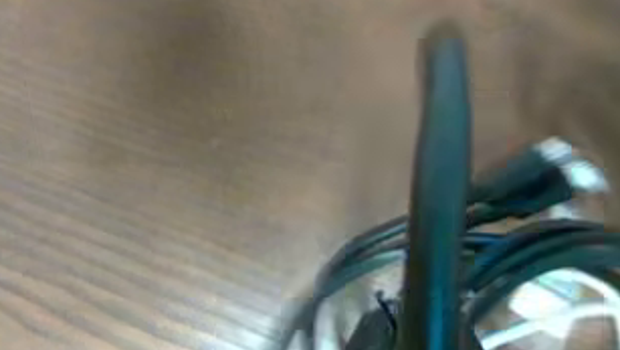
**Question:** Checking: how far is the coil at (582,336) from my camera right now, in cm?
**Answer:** about 25.0 cm

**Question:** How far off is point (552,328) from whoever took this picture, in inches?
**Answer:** about 9.9 in

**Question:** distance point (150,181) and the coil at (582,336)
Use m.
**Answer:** about 0.191 m

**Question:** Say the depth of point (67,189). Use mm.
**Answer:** about 300 mm

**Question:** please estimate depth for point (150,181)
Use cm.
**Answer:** about 29.4 cm

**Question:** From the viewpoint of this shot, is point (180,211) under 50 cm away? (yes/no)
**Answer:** yes

